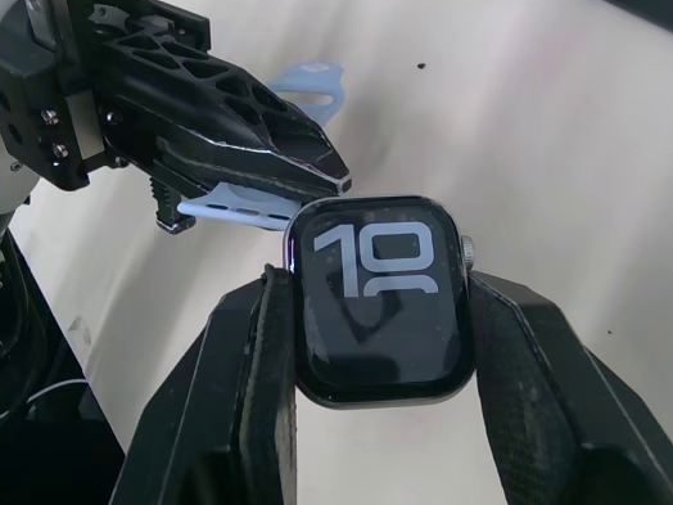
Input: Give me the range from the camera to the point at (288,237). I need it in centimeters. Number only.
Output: 9.8
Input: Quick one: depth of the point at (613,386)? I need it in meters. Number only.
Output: 0.064
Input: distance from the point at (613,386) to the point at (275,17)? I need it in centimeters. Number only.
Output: 25.9
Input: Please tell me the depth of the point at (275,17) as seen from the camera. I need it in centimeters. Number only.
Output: 26.8
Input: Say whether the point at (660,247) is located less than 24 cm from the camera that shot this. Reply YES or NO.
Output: YES.
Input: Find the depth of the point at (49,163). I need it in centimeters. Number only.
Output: 12.2
